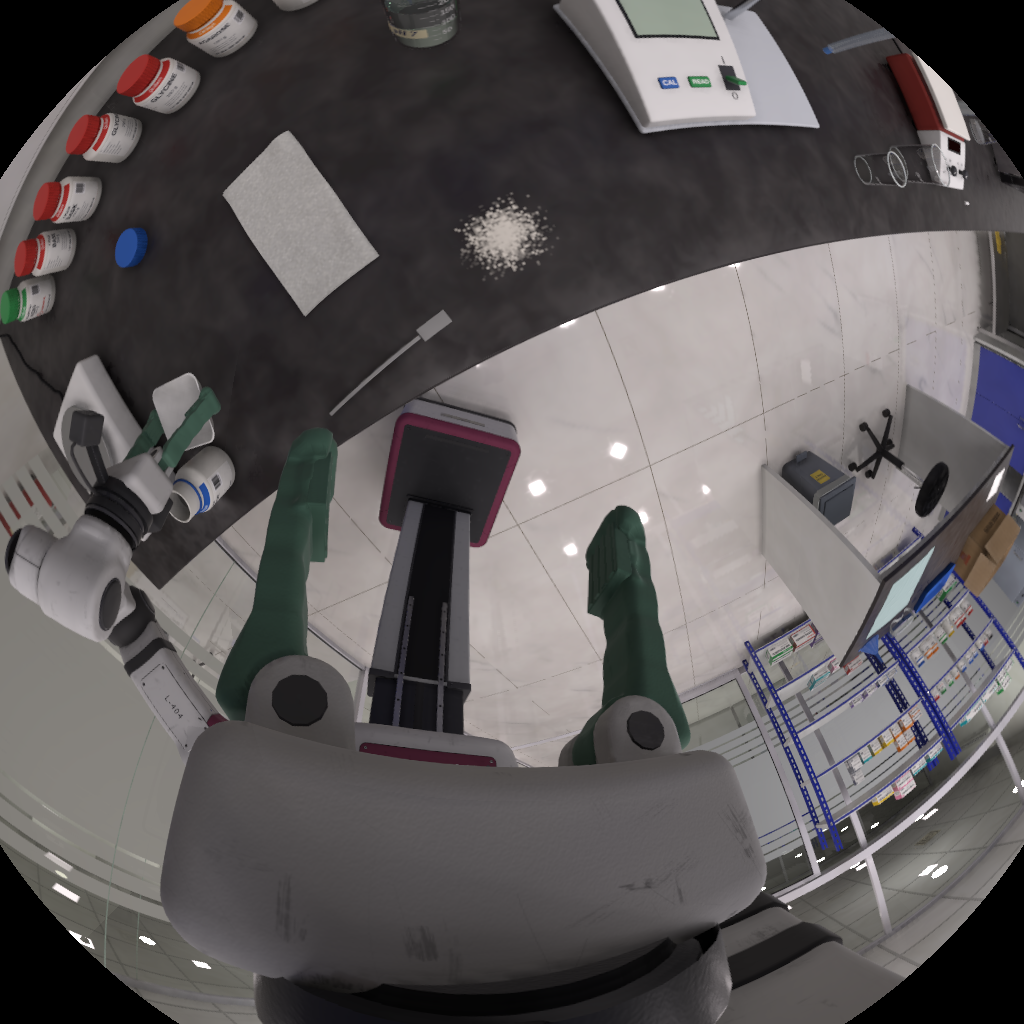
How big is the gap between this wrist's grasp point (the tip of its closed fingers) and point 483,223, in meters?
0.304

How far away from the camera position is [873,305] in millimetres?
977

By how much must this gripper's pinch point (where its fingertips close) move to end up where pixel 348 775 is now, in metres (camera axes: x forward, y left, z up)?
(-0.103, 0.004, -0.035)

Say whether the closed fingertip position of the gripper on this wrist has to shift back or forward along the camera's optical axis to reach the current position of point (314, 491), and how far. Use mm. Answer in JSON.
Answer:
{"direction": "back", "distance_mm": 45}

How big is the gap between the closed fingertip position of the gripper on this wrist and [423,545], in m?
0.879

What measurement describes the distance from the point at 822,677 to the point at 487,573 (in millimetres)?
2642

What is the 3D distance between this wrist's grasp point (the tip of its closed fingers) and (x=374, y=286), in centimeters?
29.9

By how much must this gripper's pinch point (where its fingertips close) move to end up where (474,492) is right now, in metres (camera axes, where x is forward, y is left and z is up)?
(1.018, 0.103, 0.056)

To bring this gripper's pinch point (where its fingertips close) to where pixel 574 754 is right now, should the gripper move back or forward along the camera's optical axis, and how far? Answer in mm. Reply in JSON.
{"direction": "back", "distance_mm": 66}

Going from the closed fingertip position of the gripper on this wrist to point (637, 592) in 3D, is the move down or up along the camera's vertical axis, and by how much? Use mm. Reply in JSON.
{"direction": "down", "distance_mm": 29}

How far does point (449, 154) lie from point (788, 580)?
2.135 metres

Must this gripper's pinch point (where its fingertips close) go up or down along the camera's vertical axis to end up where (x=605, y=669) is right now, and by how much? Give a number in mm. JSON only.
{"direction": "down", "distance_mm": 49}

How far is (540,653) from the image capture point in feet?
6.896

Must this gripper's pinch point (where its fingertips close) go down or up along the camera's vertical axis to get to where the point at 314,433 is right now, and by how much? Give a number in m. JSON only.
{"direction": "up", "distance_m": 0.020}

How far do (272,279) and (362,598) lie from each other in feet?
5.510

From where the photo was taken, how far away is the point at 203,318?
27.7cm

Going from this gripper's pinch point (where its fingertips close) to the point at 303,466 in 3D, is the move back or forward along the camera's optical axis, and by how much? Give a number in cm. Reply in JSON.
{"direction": "back", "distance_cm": 3.7}

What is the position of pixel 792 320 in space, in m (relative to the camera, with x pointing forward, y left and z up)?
(1.072, -1.168, 0.798)

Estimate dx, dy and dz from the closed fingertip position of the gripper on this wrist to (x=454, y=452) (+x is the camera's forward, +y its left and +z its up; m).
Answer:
(0.934, 0.155, 0.171)

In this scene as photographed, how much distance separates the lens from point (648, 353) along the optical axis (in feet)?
3.818
